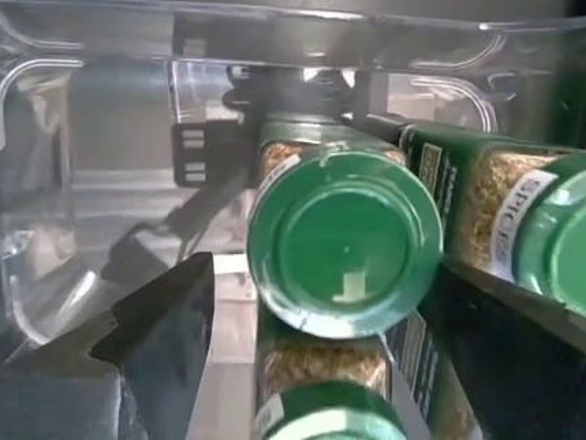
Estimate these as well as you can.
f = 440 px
Operator: What would you say the width of the green lid at pixel [346, 223] is? No need to be exact. Answer in a sentence.
Robot: I'd put it at 42mm.
